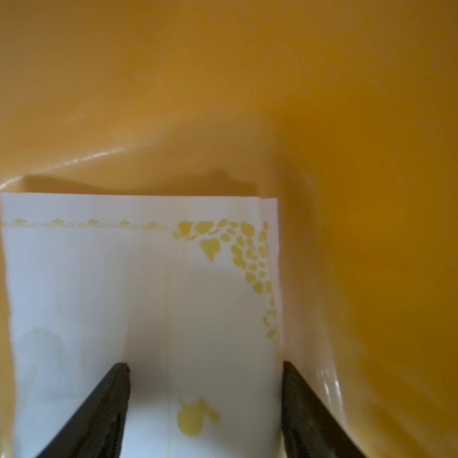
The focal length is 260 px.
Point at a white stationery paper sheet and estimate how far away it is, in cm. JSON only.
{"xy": [142, 282], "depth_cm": 9.5}
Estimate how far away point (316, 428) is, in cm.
6.6
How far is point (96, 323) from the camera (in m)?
0.098
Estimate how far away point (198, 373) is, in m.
0.094
